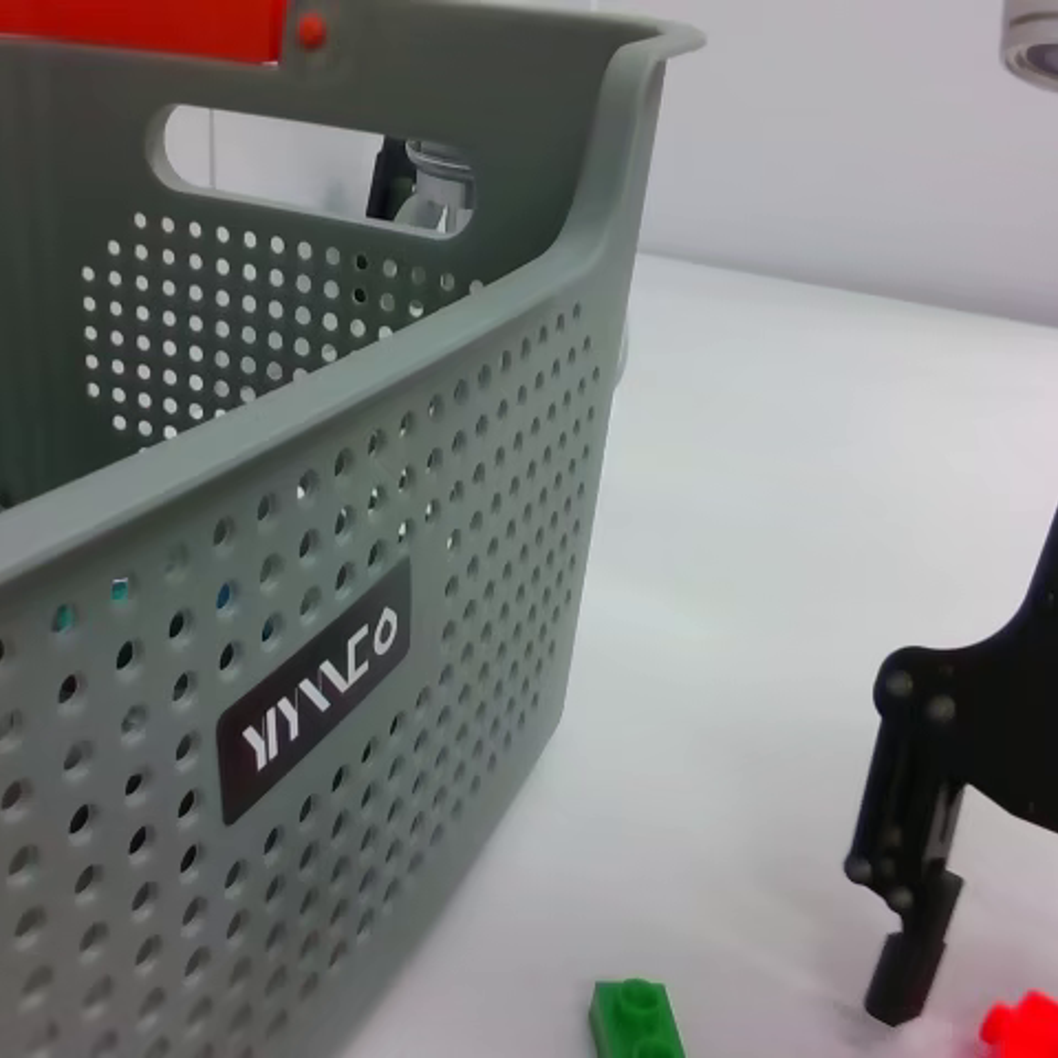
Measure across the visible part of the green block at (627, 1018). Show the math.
Actual span ≈ 1.8 cm
Endpoints: (589, 1018), (673, 1018)
Apparent span = 673 − 589 = 84 px
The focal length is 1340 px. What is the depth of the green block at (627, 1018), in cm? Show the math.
Depth = focal length × actual span ÷ apparent span = 1340 × 1.8 ÷ 84 = 28.7 cm
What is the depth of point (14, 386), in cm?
46.0
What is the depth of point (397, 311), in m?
0.403
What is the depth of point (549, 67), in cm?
34.8
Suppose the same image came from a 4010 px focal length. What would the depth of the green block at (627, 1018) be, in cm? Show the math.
Depth = focal length × actual span ÷ apparent span = 4010 × 1.8 ÷ 84 = 85.9 cm
